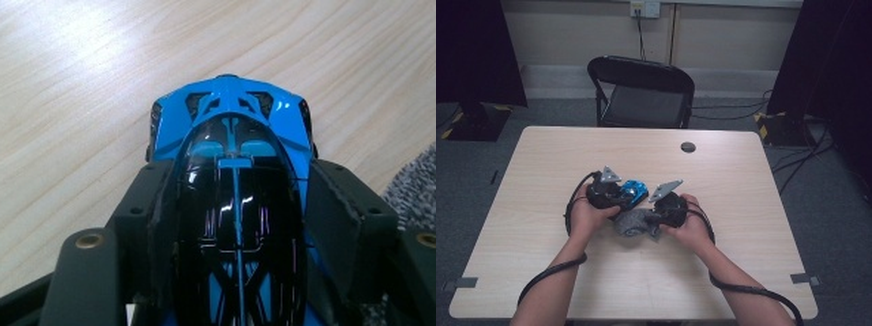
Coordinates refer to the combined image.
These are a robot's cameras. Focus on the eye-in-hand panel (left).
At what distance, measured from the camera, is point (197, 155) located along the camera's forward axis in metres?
0.10

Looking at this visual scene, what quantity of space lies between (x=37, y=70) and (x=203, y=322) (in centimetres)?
16.9

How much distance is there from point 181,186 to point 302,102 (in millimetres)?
64

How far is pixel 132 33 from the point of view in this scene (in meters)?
0.20

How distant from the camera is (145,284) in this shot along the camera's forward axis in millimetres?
70

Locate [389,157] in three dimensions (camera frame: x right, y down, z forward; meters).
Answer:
(0.081, -0.003, 0.152)

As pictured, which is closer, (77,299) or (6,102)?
(77,299)

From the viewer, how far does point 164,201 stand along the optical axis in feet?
0.26

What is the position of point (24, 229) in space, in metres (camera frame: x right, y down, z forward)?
(-0.081, 0.028, 0.132)

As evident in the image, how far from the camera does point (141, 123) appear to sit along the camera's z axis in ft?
0.53

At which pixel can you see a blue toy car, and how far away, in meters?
(234, 202), 0.088 meters

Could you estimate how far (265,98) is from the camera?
0.13m

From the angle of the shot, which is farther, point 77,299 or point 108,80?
point 108,80

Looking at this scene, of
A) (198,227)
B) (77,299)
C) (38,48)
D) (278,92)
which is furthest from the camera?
(38,48)

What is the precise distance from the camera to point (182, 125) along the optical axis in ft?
0.39

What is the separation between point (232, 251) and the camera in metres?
0.08

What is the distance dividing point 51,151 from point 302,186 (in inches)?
4.67

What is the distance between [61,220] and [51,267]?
20 mm
